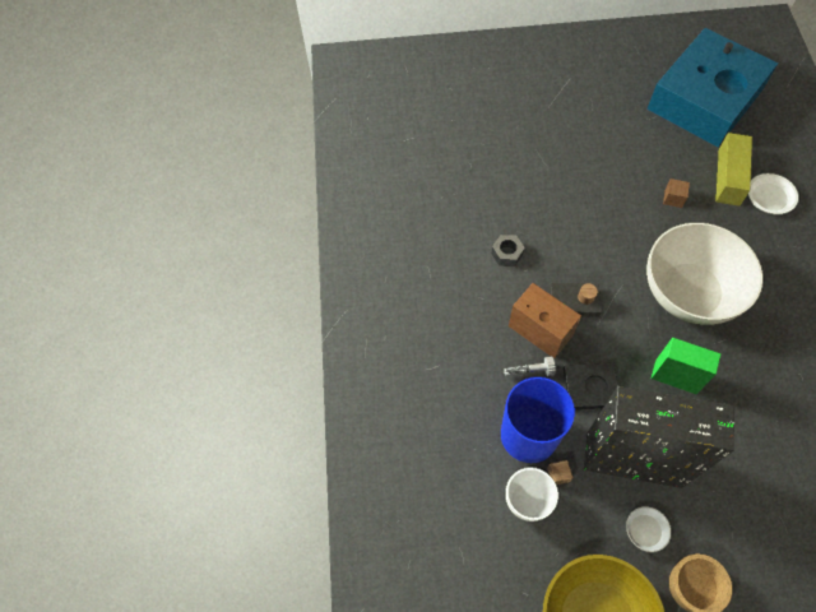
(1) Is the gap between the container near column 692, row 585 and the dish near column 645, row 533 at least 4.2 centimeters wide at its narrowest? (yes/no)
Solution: No
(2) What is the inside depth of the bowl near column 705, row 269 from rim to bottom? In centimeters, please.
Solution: 5.5
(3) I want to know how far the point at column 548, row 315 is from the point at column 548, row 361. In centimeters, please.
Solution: 5.9
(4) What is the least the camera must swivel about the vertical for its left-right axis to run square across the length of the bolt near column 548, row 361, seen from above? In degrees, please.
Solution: 86
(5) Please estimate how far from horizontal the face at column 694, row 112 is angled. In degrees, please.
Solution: 89
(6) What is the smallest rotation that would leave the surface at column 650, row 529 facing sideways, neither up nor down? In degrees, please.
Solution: 90
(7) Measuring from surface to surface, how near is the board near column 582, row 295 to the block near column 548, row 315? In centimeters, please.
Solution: 0.6
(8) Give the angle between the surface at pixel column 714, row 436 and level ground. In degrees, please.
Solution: 0
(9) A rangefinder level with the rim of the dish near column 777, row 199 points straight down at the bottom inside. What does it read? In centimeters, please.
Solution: 0.9
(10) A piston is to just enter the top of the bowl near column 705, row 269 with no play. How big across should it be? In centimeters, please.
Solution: 13.8
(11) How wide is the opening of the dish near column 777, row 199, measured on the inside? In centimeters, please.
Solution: 6.1
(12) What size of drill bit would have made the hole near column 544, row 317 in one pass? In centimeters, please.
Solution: 1.5
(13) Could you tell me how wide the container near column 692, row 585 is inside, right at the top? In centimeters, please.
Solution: 5.3
